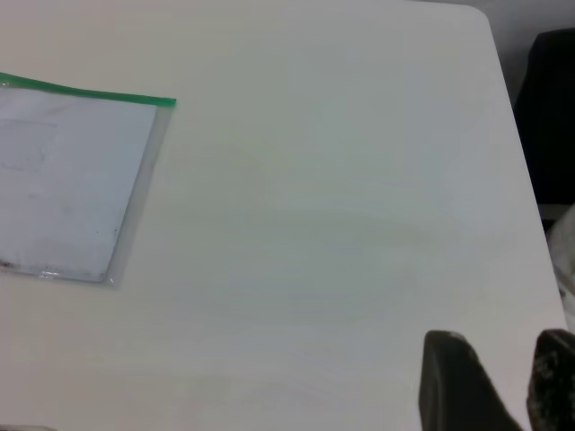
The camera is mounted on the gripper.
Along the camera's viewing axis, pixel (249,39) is 68.4 centimetres out.
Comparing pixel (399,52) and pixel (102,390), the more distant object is pixel (399,52).
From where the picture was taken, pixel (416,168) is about 59.2 centimetres away.
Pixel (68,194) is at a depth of 54.5 centimetres.
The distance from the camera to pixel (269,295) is 50.1 centimetres.
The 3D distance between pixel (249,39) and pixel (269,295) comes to 34.9 centimetres.
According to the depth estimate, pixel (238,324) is 48.5 centimetres from the camera.
